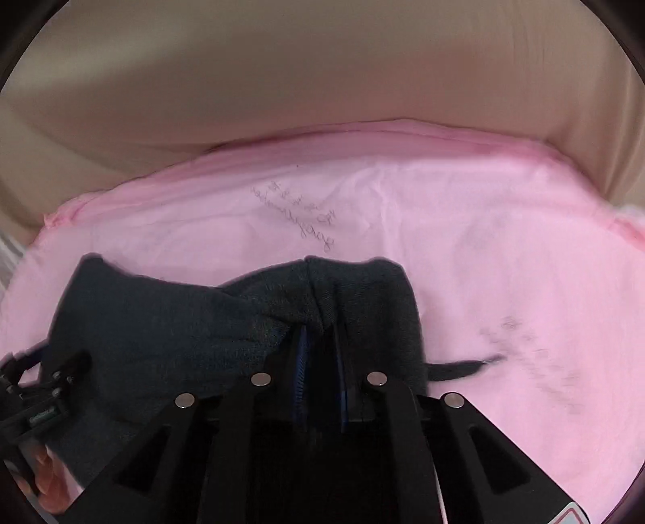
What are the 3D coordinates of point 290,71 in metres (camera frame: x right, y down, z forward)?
(-0.032, -0.183, 0.176)

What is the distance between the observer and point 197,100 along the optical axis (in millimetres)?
185

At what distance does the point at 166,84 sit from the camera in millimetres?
158

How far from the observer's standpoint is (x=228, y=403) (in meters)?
0.062

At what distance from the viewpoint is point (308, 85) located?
185 mm

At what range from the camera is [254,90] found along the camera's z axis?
18.8 cm

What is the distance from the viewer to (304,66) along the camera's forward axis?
173 mm

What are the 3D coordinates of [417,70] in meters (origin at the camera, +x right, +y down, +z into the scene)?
(0.087, -0.188, 0.167)

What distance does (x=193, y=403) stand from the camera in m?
0.062

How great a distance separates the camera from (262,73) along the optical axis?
0.573ft

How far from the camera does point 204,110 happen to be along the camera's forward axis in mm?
194
